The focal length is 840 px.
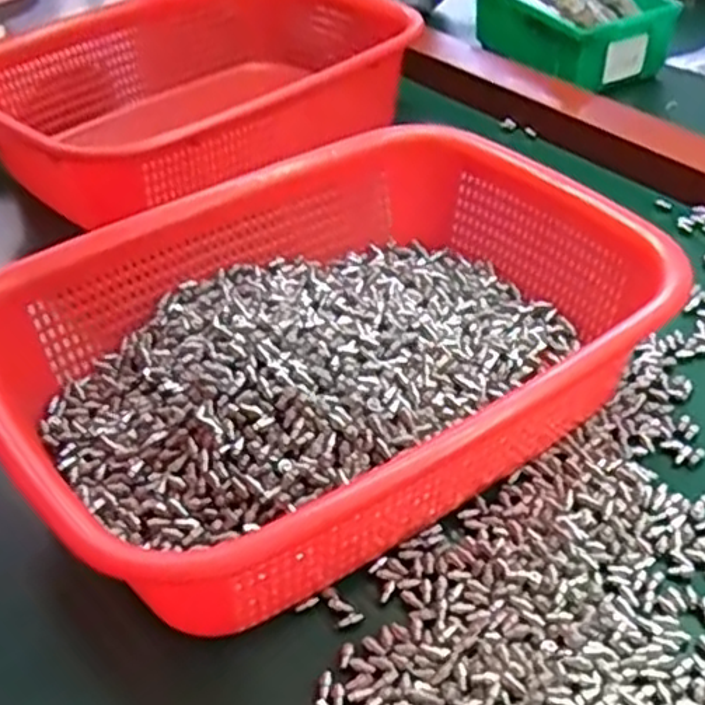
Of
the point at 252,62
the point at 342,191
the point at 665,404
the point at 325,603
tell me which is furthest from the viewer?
the point at 252,62

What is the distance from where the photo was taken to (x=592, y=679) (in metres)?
0.283

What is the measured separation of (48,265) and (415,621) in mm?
228

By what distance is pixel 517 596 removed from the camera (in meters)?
0.316

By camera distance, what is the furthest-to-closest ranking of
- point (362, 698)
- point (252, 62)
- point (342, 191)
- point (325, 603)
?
point (252, 62) > point (342, 191) > point (325, 603) > point (362, 698)

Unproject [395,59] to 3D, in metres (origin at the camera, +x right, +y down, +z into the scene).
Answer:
(0.029, -0.196, 0.587)

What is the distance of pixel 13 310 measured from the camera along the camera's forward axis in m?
0.374

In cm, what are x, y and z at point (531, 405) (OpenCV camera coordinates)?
(6.6, 2.0, 30.9)

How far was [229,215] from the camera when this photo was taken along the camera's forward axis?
17.24 inches

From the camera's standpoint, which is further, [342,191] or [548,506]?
[342,191]

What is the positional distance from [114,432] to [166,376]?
34mm

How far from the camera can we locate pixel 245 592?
287 millimetres

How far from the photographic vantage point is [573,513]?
0.342 m

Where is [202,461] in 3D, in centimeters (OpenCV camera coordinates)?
(-6.2, 4.6, 34.7)

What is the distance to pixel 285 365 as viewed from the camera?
36.2 cm

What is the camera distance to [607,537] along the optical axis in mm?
337

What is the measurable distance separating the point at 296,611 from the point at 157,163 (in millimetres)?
281

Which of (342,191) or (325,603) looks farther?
(342,191)

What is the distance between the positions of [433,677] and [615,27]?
1.718ft

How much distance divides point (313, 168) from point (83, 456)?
19.2cm

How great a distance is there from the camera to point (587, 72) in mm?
647

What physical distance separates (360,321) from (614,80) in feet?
1.261

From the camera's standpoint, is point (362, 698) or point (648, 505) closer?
point (362, 698)
